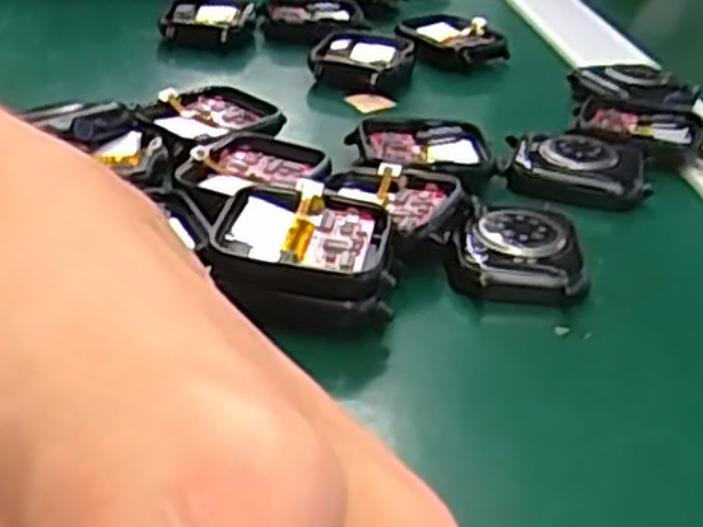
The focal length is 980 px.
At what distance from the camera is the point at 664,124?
355 millimetres

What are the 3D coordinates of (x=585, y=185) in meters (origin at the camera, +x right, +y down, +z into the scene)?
(0.073, -0.024, 0.308)

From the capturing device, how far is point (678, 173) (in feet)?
1.108

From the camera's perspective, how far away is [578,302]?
0.848ft

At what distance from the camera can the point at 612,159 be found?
31.3 centimetres

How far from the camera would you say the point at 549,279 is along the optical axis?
0.849ft

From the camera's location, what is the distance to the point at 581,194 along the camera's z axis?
12.15 inches

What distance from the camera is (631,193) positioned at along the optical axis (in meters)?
0.310

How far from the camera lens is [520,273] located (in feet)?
0.848

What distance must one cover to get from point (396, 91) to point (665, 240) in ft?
0.407

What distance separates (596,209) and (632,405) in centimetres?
10.4

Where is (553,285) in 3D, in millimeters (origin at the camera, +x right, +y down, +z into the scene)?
(53, 6, 259)

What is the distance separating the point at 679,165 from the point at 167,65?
20.7cm

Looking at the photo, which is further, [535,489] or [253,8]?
[253,8]

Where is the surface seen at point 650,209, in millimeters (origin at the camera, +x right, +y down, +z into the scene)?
(95, -17, 314)

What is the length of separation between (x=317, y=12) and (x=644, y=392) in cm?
27.2

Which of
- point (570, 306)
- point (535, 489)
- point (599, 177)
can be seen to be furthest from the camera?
point (599, 177)

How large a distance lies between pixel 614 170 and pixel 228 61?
0.573ft

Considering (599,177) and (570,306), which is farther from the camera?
(599,177)

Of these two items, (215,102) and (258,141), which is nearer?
(258,141)

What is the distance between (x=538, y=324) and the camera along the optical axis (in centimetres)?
25.6

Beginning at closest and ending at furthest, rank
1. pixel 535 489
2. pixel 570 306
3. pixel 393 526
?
pixel 393 526
pixel 535 489
pixel 570 306

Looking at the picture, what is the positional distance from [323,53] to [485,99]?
7.3 centimetres
